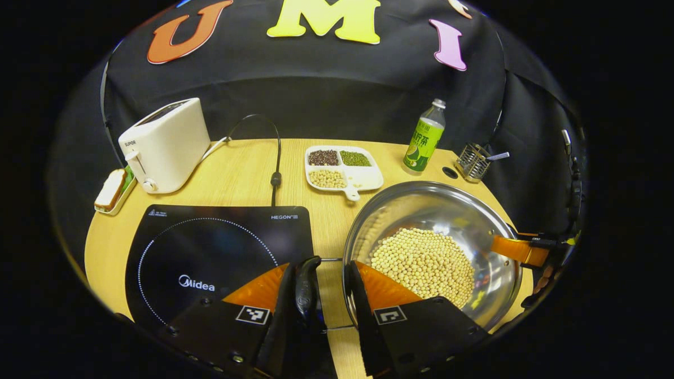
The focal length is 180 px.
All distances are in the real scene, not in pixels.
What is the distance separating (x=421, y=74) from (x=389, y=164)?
0.404 meters

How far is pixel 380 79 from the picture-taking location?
446 mm

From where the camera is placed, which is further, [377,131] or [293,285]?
[377,131]

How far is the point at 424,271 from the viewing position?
180 mm

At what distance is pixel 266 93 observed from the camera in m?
0.413

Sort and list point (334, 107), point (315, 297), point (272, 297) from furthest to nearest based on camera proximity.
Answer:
point (334, 107)
point (315, 297)
point (272, 297)

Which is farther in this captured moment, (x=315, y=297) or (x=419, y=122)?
(x=419, y=122)

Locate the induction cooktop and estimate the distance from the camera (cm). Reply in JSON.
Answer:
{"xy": [215, 247], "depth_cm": 14.3}

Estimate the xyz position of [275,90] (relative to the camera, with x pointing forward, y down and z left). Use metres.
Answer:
(0.414, -0.315, 0.169)

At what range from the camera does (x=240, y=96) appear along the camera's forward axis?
1.294 feet

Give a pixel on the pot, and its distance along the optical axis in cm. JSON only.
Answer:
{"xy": [430, 253], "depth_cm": 20.2}

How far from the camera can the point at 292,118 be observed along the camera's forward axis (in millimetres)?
494

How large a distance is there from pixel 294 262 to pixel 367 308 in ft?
0.320

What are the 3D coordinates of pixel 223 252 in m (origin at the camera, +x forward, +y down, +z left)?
(0.142, 0.071, 0.110)

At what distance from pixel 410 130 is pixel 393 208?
51.6cm

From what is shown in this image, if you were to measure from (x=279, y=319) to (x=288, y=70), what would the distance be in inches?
21.69

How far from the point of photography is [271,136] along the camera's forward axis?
0.510 meters

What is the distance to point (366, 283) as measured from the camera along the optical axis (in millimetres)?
100

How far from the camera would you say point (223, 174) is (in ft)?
1.027
